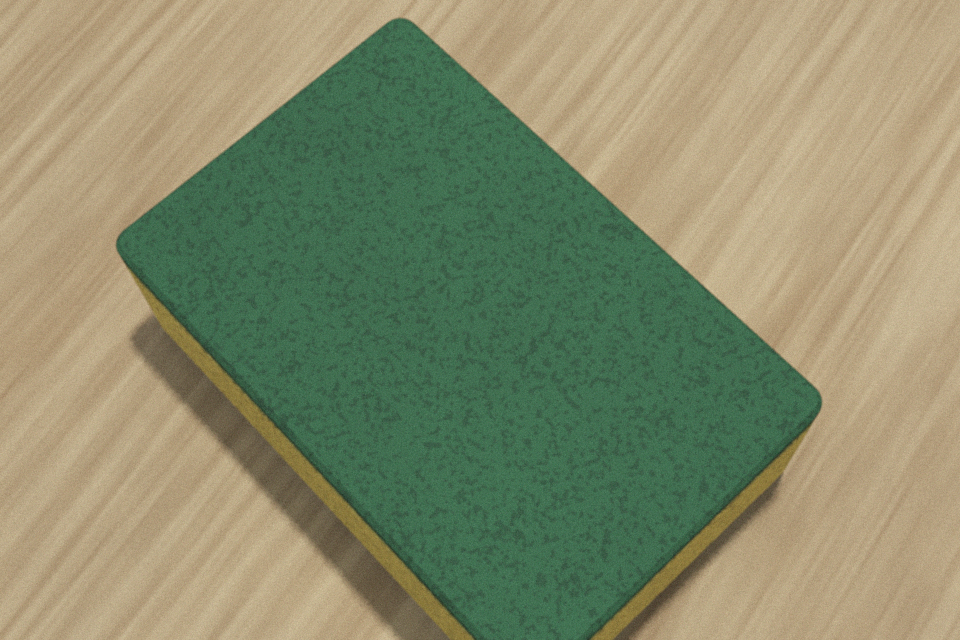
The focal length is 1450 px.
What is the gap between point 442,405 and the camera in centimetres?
24.9

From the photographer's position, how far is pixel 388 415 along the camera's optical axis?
0.816ft

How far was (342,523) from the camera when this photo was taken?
280 mm

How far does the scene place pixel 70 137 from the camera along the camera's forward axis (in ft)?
1.03

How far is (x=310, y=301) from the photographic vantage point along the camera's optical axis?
25.7 centimetres

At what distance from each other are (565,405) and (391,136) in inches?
2.42

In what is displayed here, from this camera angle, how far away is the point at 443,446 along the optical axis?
0.25 m

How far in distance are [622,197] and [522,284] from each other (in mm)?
57

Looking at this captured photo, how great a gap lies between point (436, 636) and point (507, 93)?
0.389 ft

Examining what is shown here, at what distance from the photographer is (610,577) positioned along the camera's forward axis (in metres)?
0.24

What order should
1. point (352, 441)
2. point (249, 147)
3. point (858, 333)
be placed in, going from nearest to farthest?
point (352, 441), point (249, 147), point (858, 333)

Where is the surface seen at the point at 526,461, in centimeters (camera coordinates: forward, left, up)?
(24.5, -0.8, -2.4)

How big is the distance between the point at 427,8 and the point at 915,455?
0.469 ft

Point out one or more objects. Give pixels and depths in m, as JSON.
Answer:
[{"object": "sponge", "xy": [468, 348], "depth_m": 0.253}]

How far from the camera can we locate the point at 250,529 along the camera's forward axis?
11.04 inches

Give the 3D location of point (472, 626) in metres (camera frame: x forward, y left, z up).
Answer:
(0.235, 0.001, -0.050)

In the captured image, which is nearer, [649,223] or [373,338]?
[373,338]

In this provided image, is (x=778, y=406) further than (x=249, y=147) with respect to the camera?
No
